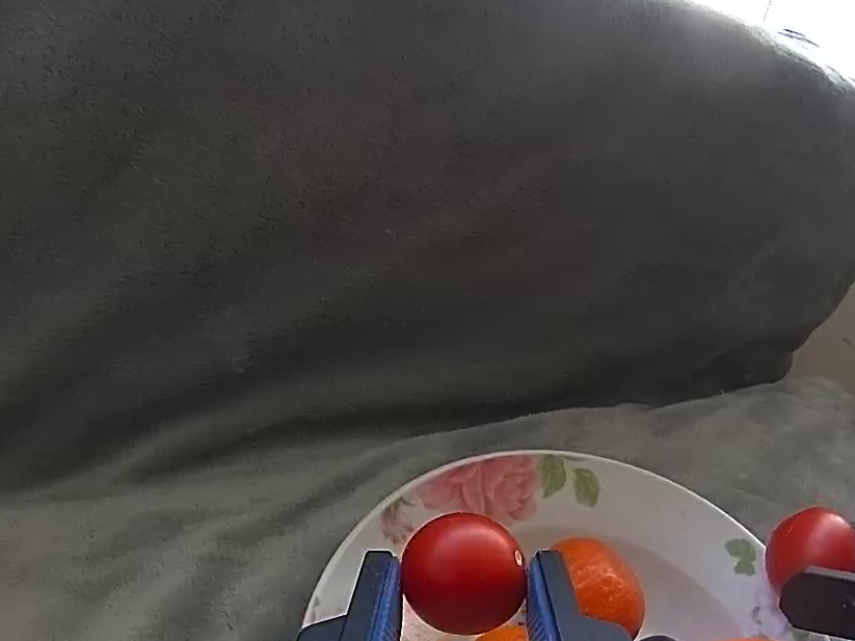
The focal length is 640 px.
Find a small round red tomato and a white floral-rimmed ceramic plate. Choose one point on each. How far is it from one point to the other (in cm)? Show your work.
Small round red tomato: at (464, 573), depth ≈ 11.7 cm
White floral-rimmed ceramic plate: at (478, 480), depth ≈ 21.8 cm
Offset in the image plane ≈ 0.8 cm
Depth offset = 21.8 - 11.7 = 10.1 cm
Straight-line distance = √(offset in the image plane² + depth offset²) = √(0.8² + 10.1²) = 10.1 cm
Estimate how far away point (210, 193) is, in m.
0.182
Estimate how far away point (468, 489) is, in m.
0.215
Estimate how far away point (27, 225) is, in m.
0.158
